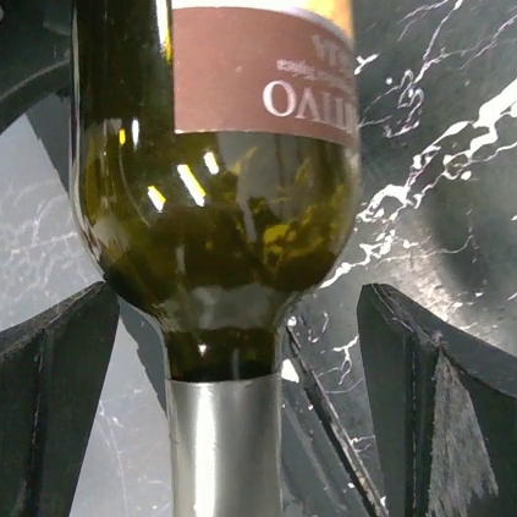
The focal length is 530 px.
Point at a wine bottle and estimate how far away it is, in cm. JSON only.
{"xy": [216, 130], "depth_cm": 10.3}
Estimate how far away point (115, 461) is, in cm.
43.5
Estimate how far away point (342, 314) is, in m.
0.335
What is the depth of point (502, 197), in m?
0.287
